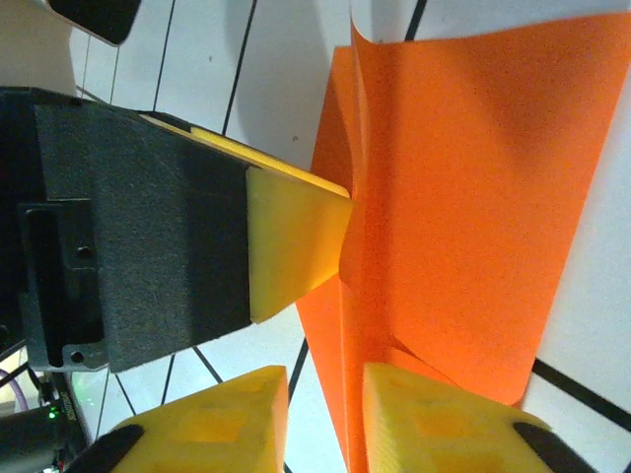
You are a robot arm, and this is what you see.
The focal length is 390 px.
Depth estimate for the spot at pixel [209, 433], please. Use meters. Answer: It's 0.07 m away.
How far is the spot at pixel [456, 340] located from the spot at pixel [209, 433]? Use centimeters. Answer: Straight line: 7 cm.
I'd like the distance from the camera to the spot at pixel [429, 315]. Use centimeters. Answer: 12 cm, roughly.
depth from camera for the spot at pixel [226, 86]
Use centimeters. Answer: Somewhere near 21 cm.
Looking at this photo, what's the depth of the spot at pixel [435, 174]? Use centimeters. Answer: Estimated at 12 cm.
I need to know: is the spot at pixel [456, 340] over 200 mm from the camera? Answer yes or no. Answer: no
